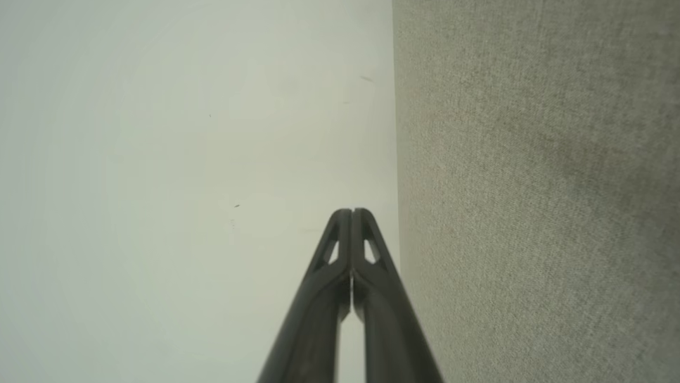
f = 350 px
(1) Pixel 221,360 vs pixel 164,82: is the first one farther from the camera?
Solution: Yes.
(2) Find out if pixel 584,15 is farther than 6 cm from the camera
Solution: Yes.
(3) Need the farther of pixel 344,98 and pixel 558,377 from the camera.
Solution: Pixel 344,98, by depth.
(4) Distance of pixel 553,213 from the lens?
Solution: Maybe 12.9 cm.
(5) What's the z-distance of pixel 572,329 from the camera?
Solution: Somewhere near 13.1 cm.
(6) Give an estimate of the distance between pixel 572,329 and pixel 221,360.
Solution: roughly 71.5 cm
